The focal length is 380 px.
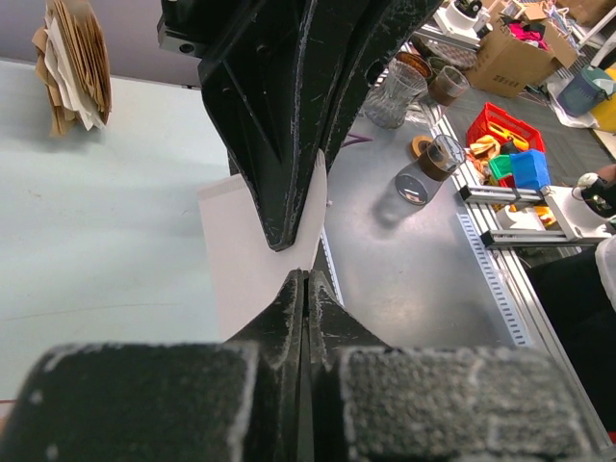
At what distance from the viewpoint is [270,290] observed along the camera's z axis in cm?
18.2

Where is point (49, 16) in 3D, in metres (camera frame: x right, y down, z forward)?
(-0.360, -0.298, 0.513)

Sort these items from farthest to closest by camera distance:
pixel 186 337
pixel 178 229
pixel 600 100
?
pixel 600 100, pixel 178 229, pixel 186 337

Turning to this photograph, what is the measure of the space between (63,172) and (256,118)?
0.515 metres

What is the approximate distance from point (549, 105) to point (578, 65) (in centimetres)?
42.2

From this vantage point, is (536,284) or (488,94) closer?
(536,284)

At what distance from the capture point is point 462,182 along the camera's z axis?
0.890 m

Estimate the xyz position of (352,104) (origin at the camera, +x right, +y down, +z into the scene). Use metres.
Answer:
(0.016, -0.050, 0.146)

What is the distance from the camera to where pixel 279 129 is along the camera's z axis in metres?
0.151

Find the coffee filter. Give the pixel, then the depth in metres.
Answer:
[241,259], 0.200 metres

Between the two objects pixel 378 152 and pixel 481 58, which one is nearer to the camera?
pixel 378 152

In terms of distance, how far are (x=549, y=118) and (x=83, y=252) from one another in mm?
3955

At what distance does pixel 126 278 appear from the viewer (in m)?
0.497

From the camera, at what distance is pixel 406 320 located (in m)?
0.629

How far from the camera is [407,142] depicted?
894mm

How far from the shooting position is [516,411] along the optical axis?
31 mm

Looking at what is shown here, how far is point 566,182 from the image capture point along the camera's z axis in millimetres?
2870

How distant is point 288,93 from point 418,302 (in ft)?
1.895
